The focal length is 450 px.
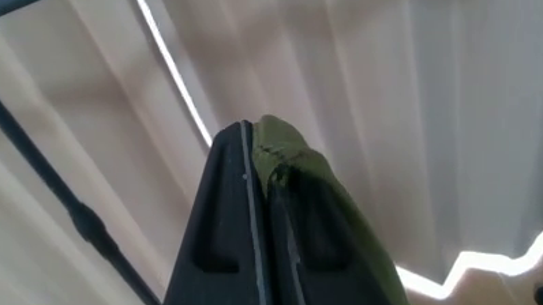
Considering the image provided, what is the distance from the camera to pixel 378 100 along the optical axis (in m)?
0.843

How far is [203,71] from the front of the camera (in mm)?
752

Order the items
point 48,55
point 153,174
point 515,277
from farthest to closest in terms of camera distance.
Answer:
point 515,277
point 153,174
point 48,55

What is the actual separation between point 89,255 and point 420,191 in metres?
0.772

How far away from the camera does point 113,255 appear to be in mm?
605

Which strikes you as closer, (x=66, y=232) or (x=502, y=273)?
(x=66, y=232)

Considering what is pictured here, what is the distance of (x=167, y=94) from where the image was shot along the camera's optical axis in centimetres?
76.2

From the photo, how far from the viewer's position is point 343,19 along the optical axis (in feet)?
2.448

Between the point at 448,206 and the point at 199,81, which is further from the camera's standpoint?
the point at 448,206

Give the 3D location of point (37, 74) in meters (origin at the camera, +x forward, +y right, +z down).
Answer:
(0.704, -0.394, -0.133)

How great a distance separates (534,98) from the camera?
2.801 feet

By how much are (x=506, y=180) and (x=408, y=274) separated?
1.216 ft

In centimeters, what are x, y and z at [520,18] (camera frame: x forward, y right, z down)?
(75.9, 39.6, -21.7)

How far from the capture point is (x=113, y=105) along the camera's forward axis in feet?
2.627

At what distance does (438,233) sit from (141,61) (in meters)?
0.780

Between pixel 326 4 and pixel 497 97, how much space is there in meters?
0.376

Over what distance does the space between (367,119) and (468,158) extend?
9.96 inches

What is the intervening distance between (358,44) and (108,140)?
48.7cm

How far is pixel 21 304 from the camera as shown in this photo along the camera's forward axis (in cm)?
113.0

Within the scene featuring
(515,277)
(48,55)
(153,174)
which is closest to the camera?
(48,55)

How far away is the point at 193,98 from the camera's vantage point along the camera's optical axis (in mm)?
771

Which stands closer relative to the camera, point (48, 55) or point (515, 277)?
point (48, 55)

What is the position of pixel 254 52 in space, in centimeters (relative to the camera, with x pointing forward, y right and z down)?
(75.8, -3.2, -17.2)
